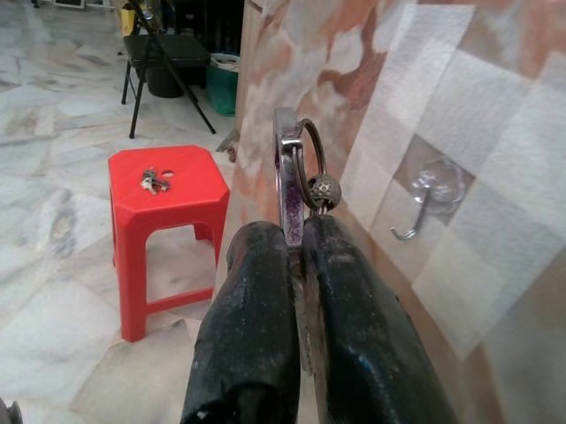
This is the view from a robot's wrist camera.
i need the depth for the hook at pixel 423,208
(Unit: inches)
5.5in.
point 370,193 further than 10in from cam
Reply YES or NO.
NO.
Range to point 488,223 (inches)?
4.4in.
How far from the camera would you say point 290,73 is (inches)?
9.9in.
